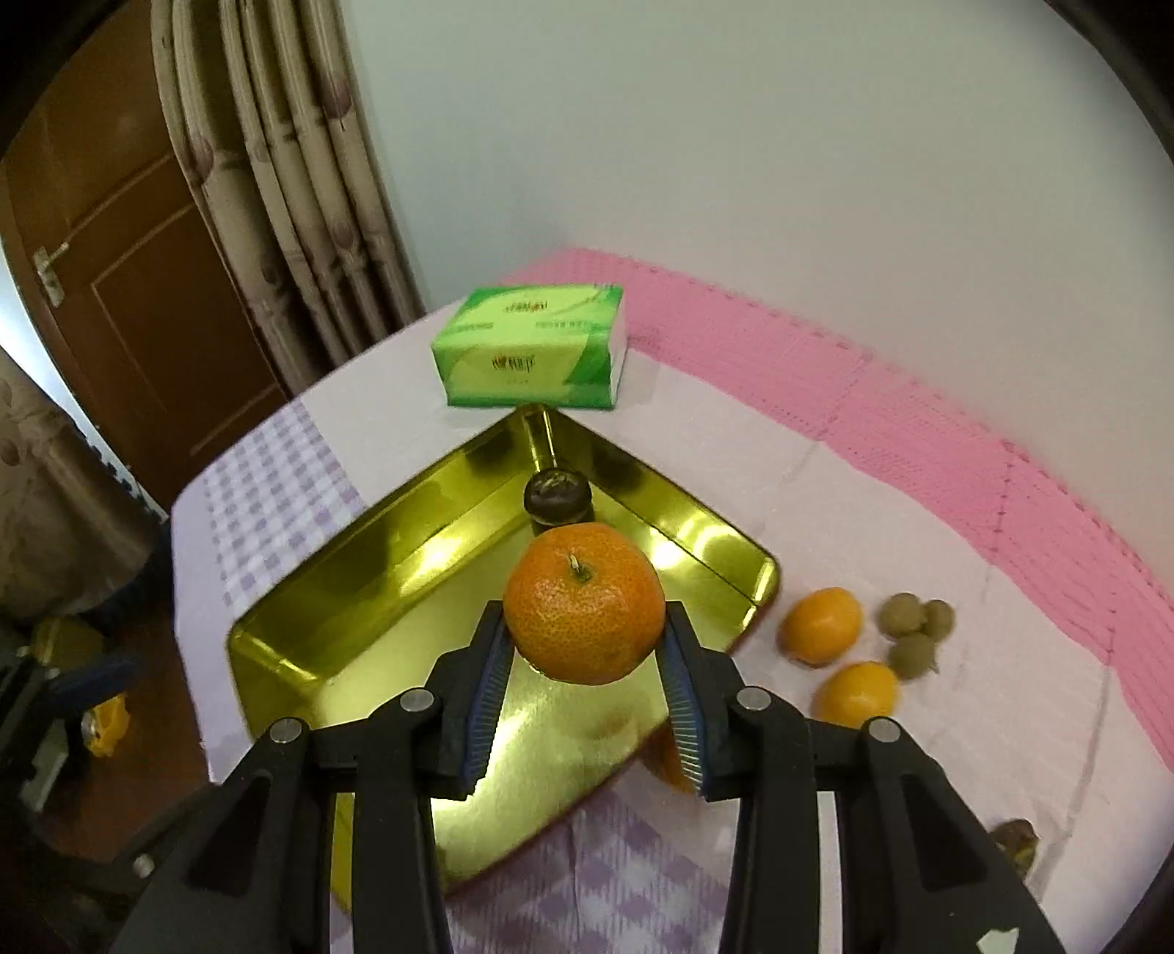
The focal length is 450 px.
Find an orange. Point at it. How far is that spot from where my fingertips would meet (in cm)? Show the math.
Where the fingertips would meet: at (587, 623), depth ≈ 12.9 cm
Orange: at (585, 597), depth ≈ 9.7 cm
Forward = object depth - fingertip depth = 9.7 - 12.9 = -3.2 cm
Right of the fingertips ≈ -0.1 cm
Down from the fingertips ≈ -1.5 cm
Total distance = √(forward² + right² + down²) = √((-3.2)² + (-0.1)² + (-1.5)²) = 3.5 cm
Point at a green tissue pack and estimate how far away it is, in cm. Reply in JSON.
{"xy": [523, 343], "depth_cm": 28.9}
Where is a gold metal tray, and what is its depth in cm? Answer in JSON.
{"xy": [356, 627], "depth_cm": 23.1}
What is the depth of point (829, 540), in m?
0.235
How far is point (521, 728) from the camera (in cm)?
19.1
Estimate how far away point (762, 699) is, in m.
0.077
